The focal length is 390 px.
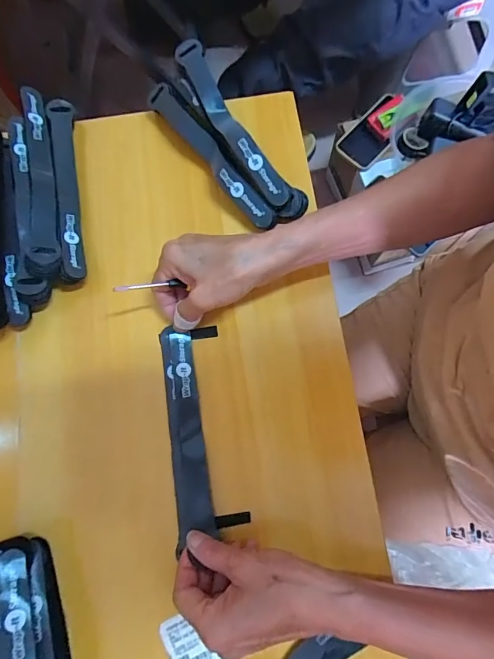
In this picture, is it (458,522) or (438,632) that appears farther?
(458,522)

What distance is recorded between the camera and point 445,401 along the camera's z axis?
37.7cm

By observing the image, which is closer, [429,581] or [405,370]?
[405,370]

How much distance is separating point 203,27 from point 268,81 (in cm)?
46.9

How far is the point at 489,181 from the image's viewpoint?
297 millimetres

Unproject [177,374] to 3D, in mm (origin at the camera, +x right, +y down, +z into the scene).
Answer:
(-62, 40, 352)

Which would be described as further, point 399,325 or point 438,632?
point 399,325

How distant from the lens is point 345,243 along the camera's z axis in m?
0.315

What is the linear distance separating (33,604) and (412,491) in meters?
0.356

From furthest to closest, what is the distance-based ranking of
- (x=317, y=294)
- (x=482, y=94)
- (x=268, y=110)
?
(x=482, y=94) → (x=268, y=110) → (x=317, y=294)

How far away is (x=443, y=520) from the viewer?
0.411 metres

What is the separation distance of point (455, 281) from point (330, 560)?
0.930 feet

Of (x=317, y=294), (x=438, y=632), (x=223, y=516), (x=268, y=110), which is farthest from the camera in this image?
(x=268, y=110)

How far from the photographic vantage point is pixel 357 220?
0.309m

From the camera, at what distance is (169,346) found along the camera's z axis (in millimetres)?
358

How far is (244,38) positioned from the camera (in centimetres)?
107.6

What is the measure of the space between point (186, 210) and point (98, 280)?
0.118 metres

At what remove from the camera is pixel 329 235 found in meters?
0.307

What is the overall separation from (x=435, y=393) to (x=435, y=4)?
67.8cm

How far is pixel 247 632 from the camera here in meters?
0.252

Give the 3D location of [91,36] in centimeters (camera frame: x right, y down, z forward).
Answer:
(-38.8, -72.8, 98.2)

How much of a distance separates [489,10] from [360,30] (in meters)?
0.317

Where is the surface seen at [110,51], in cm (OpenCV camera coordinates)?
(-34.7, -70.8, 100.6)
